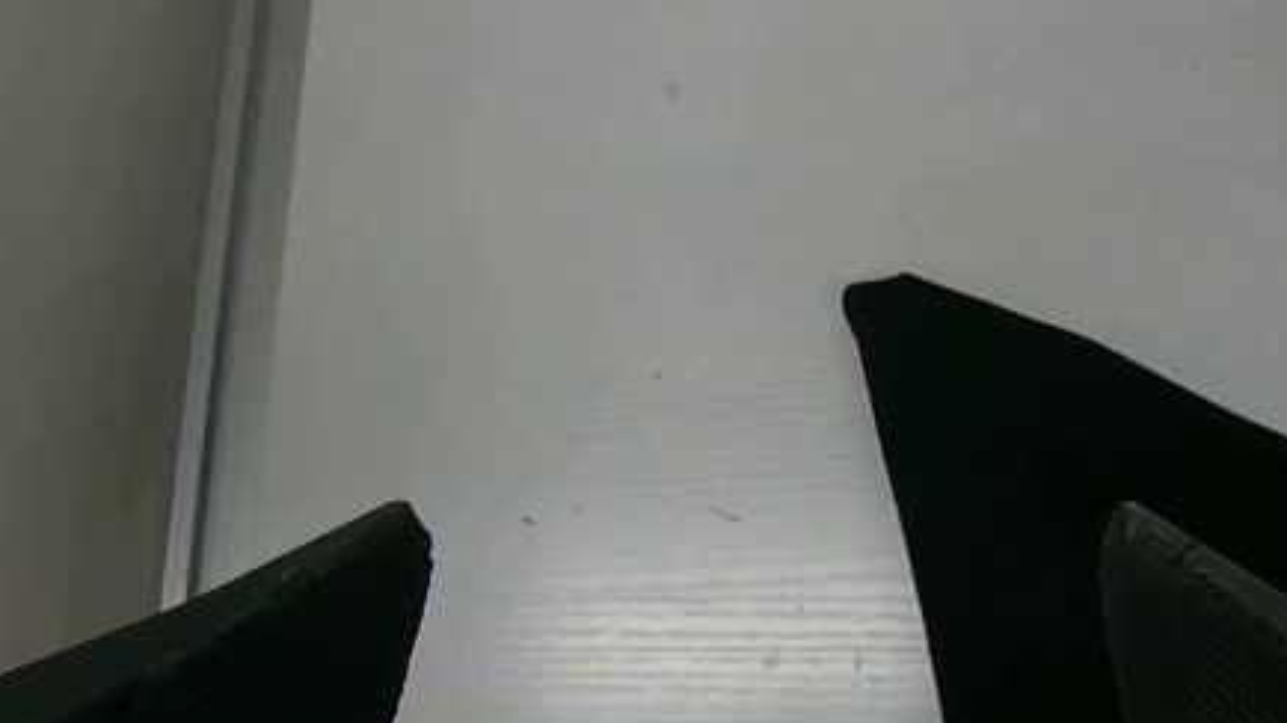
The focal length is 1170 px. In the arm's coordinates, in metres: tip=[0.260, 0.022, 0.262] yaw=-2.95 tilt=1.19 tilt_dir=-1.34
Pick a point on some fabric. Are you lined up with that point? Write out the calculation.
Fabric: pixel (1018, 425)
Where the gripper would land, going straight down: (855, 668)
Error right in the picture ≈ 0.057 m
Error up in the picture ≈ 0.082 m
Picture right, in the arm's axes = (cos(yaw), sin(yaw)) = (cos(-2.95), sin(-2.95)) = (-0.982, -0.190)
Picture up, in the arm's axes = (-sin(yaw), cos(yaw)) = (0.190, -0.982)
Move = error right · picture right + error up · picture up = 0.057 · (-0.982, -0.190) + 0.082 · (0.190, -0.982) = (-0.040, -0.091) m
New position = tip + move = (0.260, 0.022) + (-0.040, -0.091) = (0.220, -0.069) m
Length of the move = √((-0.040)² + (-0.091)²) = 0.099 m
Lined up (within 0.02 m)? 0.099 ≥ 0.02, so no
